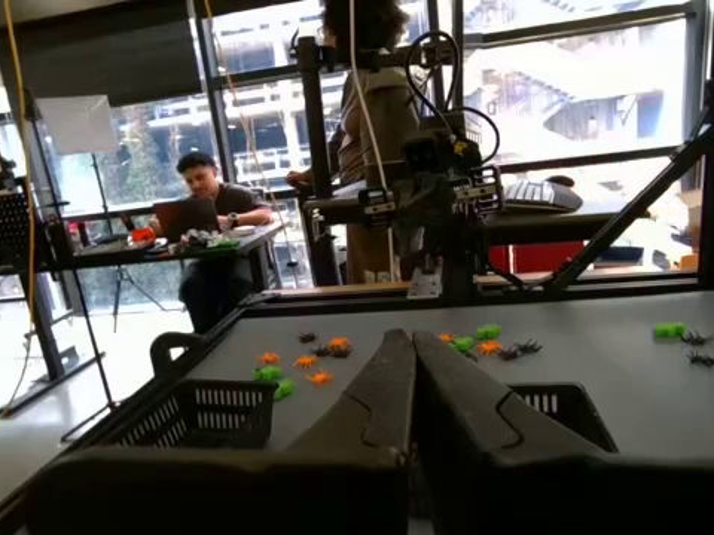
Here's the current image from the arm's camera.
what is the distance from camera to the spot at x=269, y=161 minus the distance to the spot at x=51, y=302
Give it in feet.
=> 2 ft
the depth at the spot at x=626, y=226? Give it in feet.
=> 2 ft
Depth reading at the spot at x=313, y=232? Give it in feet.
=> 4 ft
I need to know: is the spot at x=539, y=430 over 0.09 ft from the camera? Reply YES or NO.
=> YES
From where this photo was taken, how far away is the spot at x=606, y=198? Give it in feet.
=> 4 ft
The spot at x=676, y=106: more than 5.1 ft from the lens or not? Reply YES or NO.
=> YES
